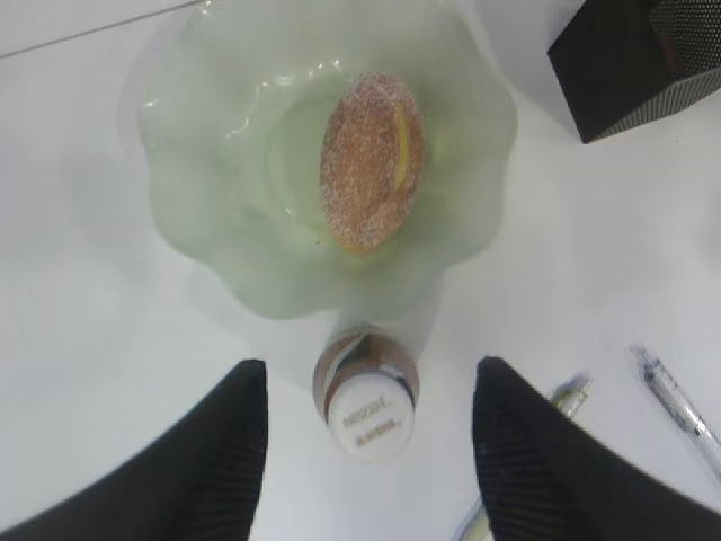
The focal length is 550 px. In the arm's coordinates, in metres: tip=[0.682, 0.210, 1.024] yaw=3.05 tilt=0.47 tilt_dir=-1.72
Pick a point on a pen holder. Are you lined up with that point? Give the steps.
Pen holder: pixel (634, 61)
Going straight down, the gripper lands at: (359, 353)
Offset right in the image: about 0.146 m
Offset up in the image: about 0.151 m
Image right, in the arm's axes = (cos(yaw), sin(yaw)) = (cos(3.05), sin(3.05)) = (-0.996, 0.091)
Image up, in the arm's axes = (-sin(yaw), cos(yaw)) = (-0.091, -0.996)
Move = offset right * image right + offset up * image up = 0.146 * (-0.996, 0.091) + 0.151 * (-0.091, -0.996) = (-0.159, -0.137) m
New position = tip + move = (0.682, 0.210) + (-0.159, -0.137) = (0.523, 0.073) m
Length of the move = sqrt((-0.159)^2 + (-0.137)^2) = 0.210 m
Lined up (within 0.02 m)? 0.210 >= 0.02, so no
